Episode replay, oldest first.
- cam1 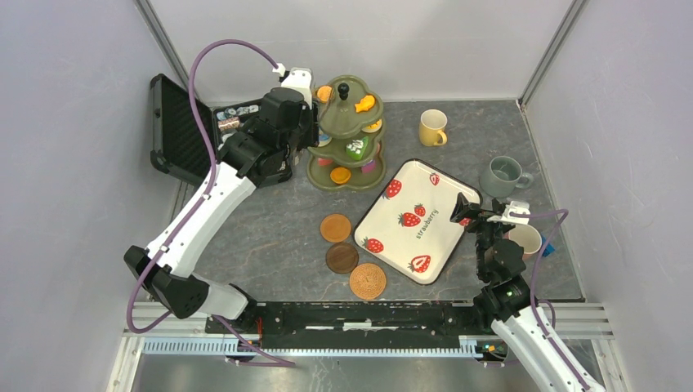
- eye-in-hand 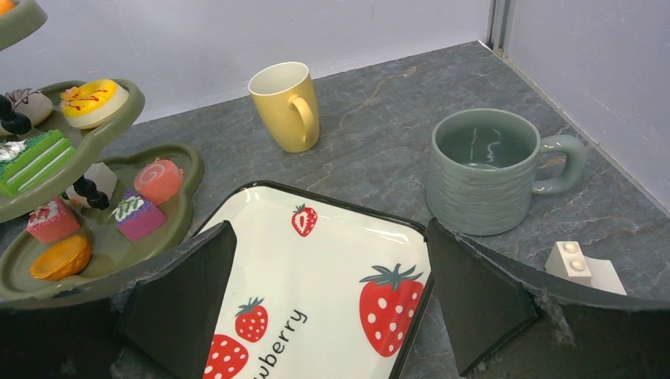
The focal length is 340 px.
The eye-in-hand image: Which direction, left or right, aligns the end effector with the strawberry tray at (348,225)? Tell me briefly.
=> Easy: right.
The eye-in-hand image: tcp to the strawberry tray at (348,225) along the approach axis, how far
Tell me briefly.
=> Around 4.9 in forward.
